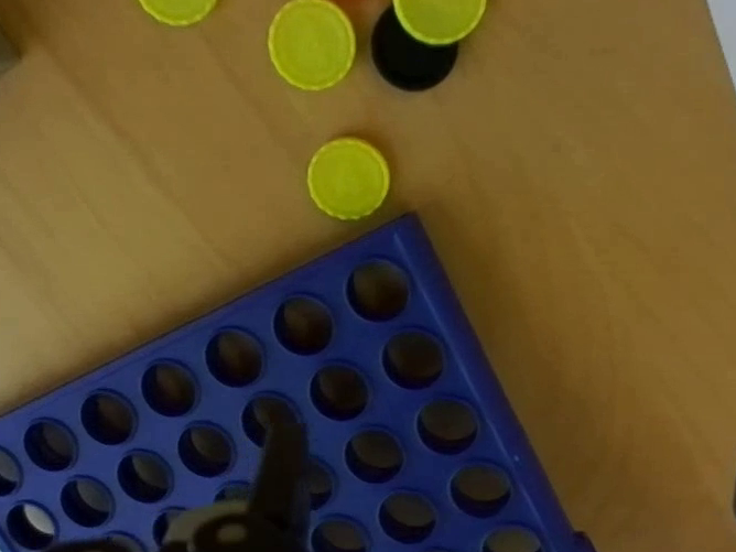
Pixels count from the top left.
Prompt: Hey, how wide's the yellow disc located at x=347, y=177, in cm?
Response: ~3.3 cm

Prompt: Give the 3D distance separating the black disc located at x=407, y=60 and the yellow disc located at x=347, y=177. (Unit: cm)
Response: ~4.9 cm

